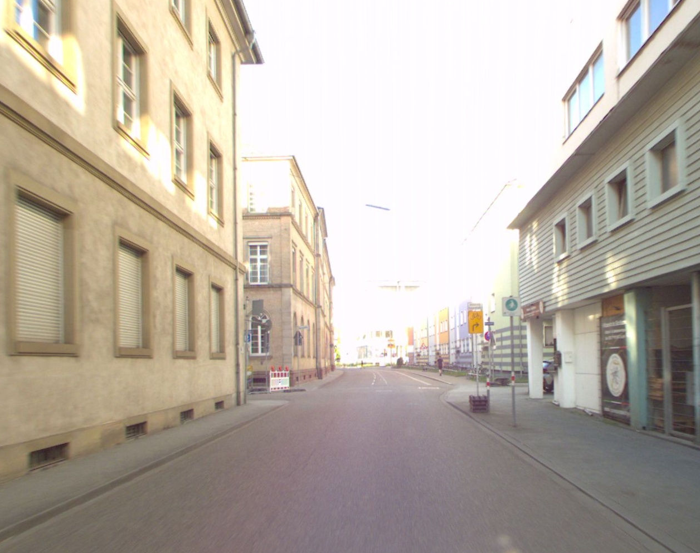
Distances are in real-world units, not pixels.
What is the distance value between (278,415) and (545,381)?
11.4 meters

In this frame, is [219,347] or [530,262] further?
[530,262]

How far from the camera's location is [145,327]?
459 inches

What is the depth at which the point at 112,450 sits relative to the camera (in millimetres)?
9474

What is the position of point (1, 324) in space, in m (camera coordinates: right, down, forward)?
(-4.37, 0.65, 7.10)

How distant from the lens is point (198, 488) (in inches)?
287

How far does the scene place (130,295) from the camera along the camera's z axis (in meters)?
11.3

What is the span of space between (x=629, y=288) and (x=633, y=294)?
0.83 ft

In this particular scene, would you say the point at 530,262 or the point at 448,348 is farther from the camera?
the point at 448,348

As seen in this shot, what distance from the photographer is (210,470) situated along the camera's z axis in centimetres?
848

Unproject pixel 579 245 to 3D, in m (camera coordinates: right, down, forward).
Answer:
(5.95, -0.74, 13.81)

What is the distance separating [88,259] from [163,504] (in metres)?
4.61

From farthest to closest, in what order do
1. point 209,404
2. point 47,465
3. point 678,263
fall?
1. point 209,404
2. point 678,263
3. point 47,465

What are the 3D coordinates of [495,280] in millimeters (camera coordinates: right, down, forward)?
(10450, 404, 38317)

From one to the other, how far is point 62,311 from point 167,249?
14.4 ft

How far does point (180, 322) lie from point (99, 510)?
7.83 m

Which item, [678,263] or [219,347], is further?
[219,347]

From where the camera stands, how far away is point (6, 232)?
24.3 feet

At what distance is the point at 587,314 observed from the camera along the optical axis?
48.9 ft

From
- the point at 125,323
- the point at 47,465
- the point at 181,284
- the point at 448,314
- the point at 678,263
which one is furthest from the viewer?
the point at 448,314

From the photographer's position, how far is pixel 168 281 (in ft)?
42.2

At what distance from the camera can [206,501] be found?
648cm

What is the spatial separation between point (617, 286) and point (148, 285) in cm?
1011
